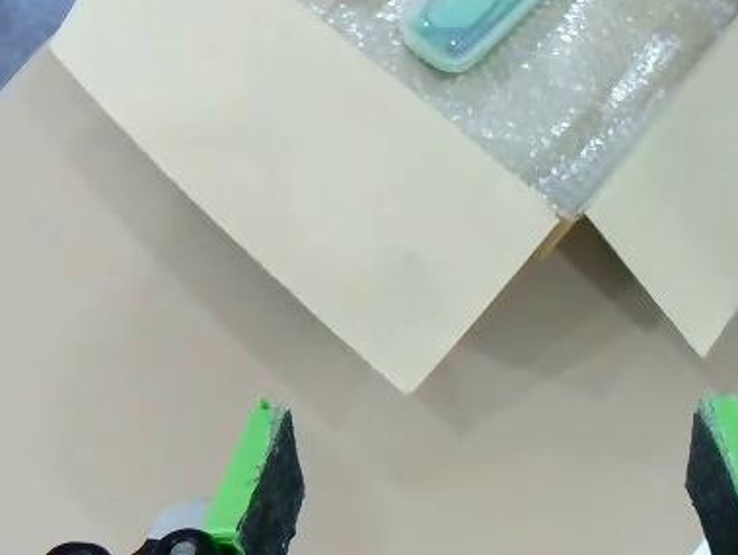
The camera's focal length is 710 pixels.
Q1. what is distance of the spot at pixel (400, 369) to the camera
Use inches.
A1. 15.1 in

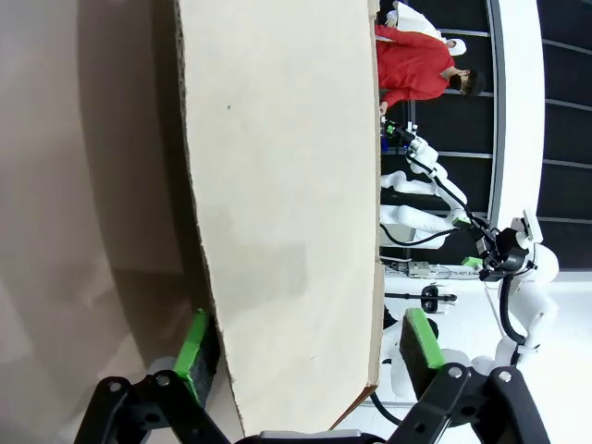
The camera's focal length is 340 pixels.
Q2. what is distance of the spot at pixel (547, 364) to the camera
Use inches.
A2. 105.1 in

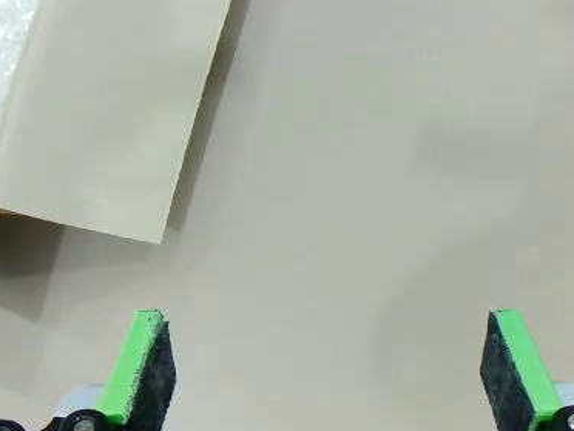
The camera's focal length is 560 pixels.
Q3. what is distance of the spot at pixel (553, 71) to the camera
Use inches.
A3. 14.9 in

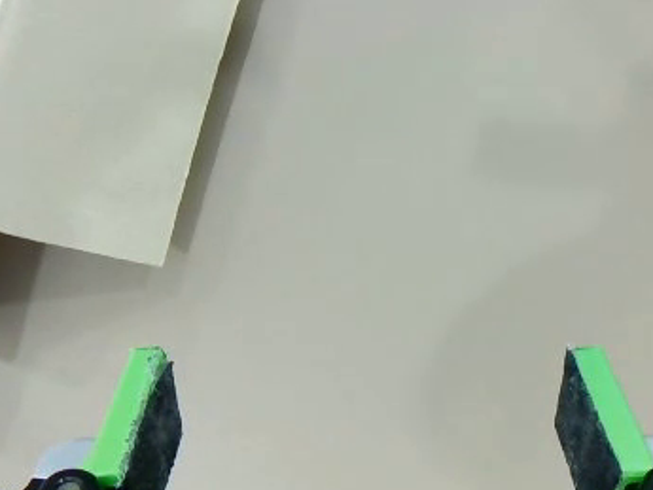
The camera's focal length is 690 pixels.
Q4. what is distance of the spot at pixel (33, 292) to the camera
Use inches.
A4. 16.6 in

